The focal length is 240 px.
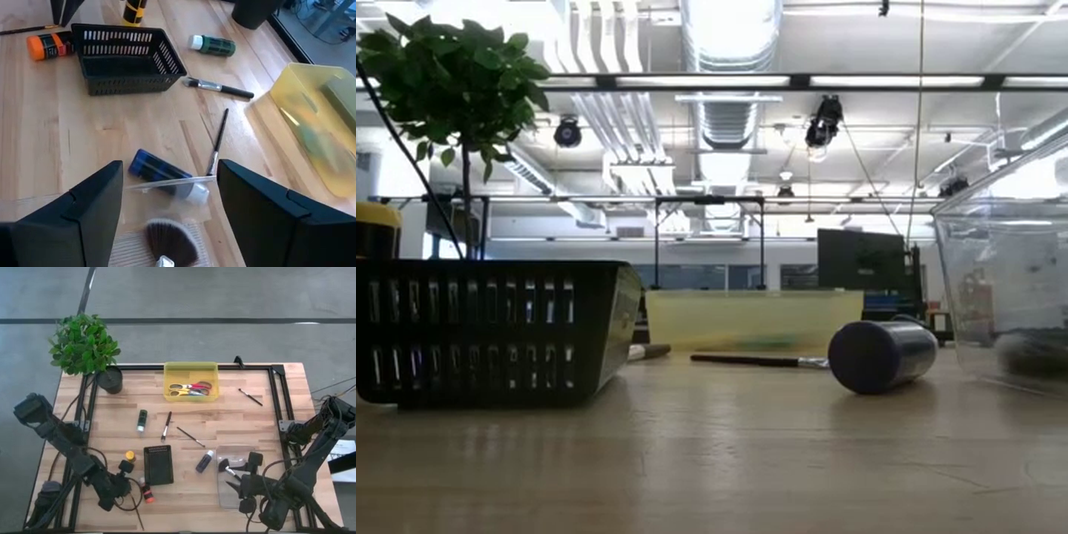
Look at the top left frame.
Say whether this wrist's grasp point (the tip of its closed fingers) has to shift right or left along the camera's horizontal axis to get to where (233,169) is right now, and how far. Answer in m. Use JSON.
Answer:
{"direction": "right", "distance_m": 0.023}

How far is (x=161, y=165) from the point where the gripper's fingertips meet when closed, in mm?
185

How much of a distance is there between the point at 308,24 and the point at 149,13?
3.576 metres

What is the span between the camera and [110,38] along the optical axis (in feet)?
1.231

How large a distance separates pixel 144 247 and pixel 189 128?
7.35 inches

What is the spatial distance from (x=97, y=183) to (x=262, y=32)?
70.5cm

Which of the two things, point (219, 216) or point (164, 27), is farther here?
point (164, 27)

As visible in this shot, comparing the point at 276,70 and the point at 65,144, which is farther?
the point at 276,70

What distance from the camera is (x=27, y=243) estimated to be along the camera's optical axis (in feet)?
0.119

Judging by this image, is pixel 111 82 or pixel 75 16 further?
pixel 75 16

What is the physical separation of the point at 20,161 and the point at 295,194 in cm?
27.9

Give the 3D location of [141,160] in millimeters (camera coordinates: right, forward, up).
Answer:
(-43, 285, -31)

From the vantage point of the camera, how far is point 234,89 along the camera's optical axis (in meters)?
0.468

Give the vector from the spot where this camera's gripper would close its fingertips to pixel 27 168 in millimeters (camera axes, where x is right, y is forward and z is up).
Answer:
(-169, 147, -22)

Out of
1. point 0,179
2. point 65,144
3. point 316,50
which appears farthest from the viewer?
point 316,50

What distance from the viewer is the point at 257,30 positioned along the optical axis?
26.44 inches

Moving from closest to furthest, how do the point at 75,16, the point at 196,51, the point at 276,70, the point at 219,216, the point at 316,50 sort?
the point at 219,216, the point at 75,16, the point at 196,51, the point at 276,70, the point at 316,50

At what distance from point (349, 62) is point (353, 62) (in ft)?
0.226

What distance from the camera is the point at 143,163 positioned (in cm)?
28.4

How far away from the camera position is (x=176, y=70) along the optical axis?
379 millimetres

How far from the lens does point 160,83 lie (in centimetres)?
36.9

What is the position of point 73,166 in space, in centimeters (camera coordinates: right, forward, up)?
(-12.6, 27.8, -4.0)

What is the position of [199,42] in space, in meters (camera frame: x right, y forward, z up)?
(0.040, 0.486, 0.180)

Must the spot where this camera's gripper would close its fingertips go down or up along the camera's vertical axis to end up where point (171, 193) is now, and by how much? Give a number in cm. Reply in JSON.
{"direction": "down", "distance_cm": 5.5}

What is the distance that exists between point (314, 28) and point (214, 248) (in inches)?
149.75

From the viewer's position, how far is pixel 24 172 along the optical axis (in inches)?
9.96

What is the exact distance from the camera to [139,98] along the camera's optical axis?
1.237 feet
